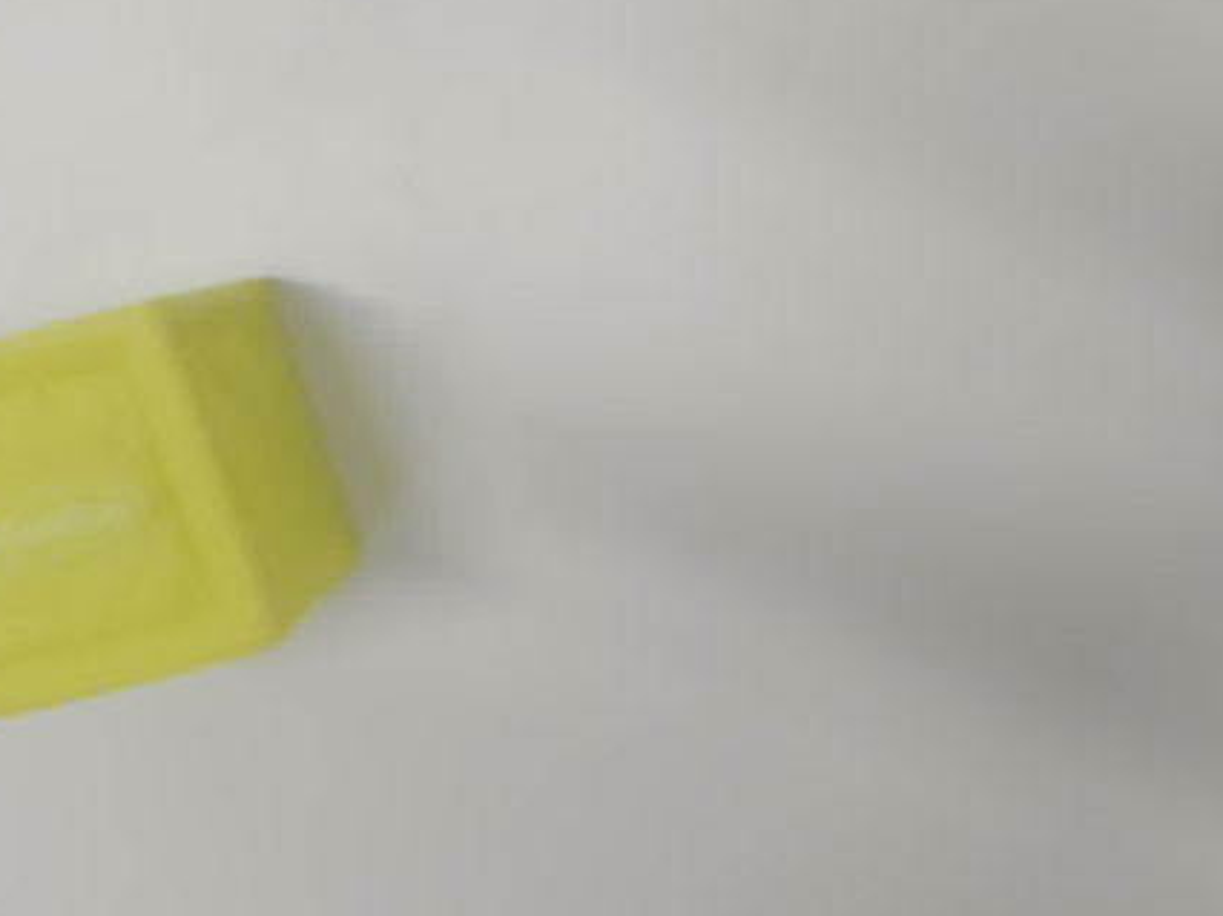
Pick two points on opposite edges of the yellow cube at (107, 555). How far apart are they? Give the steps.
Physical size ≈ 5.4 cm
Edges: (45, 330), (142, 678)
Size in pixels = √((142 - 45)² + (678 - 330)²) = 361 px
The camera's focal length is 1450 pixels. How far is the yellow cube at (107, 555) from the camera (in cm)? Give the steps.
Depth = focal length × physical size / size in pixels = 1450 × 5.4 / 361 = 21.7 cm
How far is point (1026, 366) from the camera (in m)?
0.265
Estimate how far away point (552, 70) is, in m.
0.252
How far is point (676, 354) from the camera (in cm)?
26.5
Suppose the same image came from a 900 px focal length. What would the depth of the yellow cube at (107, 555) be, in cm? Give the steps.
Depth = focal length × physical size / size in pixels = 900 × 5.4 / 361 = 13.5 cm
